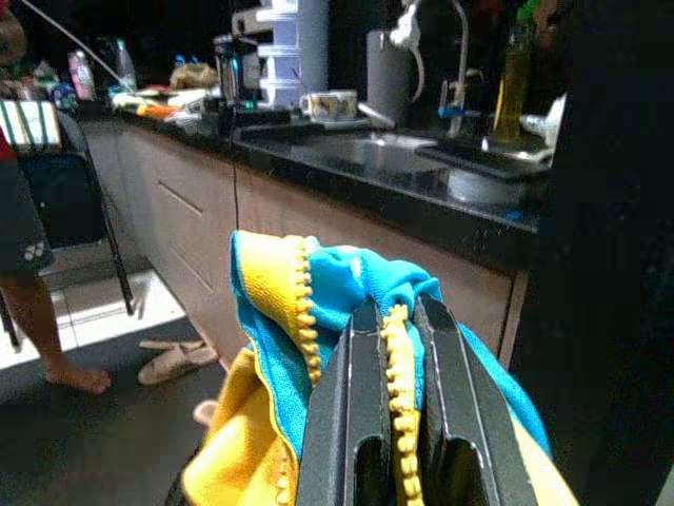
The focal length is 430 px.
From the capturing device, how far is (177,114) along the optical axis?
47.46 inches

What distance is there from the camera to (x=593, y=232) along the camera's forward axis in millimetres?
313

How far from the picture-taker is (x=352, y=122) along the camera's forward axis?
3.746ft

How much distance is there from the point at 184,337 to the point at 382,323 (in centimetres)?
149.4

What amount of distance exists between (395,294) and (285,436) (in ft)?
0.132

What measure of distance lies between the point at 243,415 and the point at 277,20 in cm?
141.8

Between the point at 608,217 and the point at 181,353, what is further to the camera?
the point at 181,353

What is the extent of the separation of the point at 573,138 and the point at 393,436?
316mm

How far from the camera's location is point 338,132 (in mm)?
1053

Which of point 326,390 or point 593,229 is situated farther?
point 593,229

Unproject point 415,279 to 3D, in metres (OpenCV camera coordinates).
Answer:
(0.018, 0.006, 0.106)

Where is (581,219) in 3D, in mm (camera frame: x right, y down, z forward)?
(179, -27, 320)

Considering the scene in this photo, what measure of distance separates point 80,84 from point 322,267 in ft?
6.922

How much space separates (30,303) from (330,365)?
133.6cm

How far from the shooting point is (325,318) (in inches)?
3.92

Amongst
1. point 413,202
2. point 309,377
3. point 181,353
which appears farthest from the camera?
point 181,353

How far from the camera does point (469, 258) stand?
0.451 meters

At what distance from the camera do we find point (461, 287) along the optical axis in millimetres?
470

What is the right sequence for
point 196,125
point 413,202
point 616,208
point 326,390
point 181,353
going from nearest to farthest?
1. point 326,390
2. point 616,208
3. point 413,202
4. point 196,125
5. point 181,353

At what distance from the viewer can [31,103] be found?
1409mm

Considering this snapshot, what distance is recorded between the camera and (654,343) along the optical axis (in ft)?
0.972

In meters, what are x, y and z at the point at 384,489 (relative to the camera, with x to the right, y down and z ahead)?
(0.007, 0.037, 0.067)

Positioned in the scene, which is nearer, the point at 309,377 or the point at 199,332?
the point at 309,377
